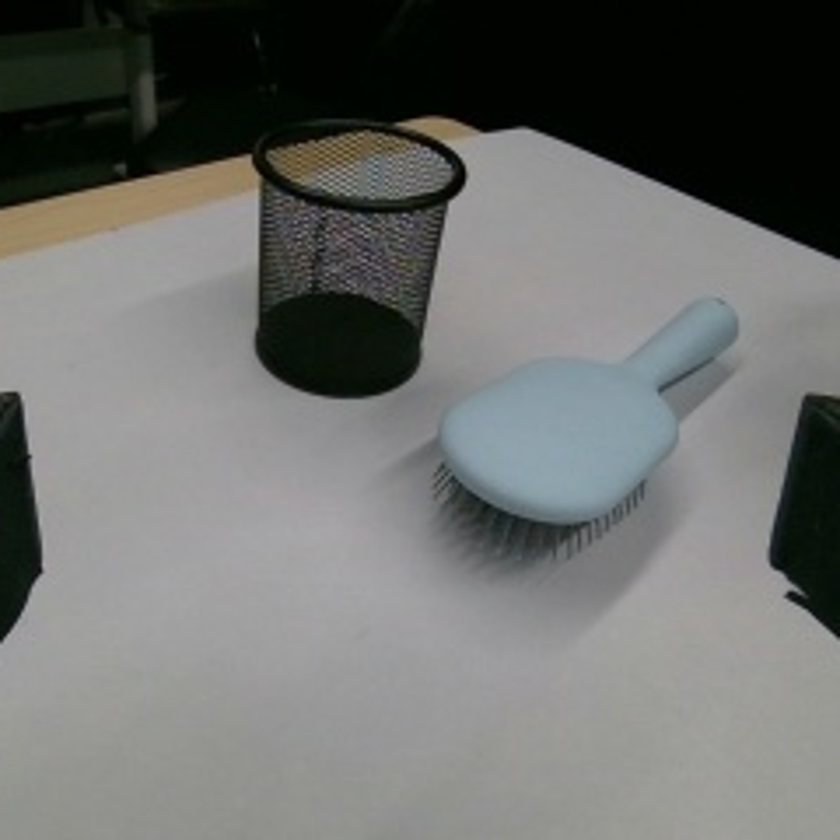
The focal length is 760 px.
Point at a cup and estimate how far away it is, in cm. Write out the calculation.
Position in the image: (337, 162)
Endpoints: (358, 120), (358, 393)
Size in the image = 393 - 120 = 273 px
True size ≈ 12.7 cm
Distance from the camera = focal length * true size / size in the image = 760 * 12.7 / 273 = 35.4 cm
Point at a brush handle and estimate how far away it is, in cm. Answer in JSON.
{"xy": [694, 337], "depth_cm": 37.5}
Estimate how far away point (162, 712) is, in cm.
23.1
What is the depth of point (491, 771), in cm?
22.7
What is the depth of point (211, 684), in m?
0.239
